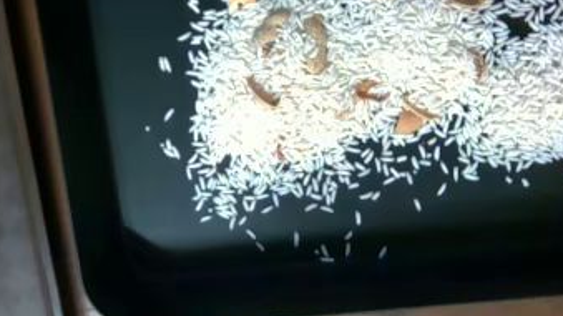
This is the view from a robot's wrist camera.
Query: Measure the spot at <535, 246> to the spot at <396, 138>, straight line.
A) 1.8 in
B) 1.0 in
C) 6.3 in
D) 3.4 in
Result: D
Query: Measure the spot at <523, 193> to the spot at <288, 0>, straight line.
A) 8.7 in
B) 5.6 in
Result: B
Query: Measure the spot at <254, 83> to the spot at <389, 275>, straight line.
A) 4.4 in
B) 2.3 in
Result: A
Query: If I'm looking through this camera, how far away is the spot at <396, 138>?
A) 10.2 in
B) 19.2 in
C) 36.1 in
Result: A
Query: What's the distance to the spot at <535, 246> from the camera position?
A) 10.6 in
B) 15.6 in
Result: A
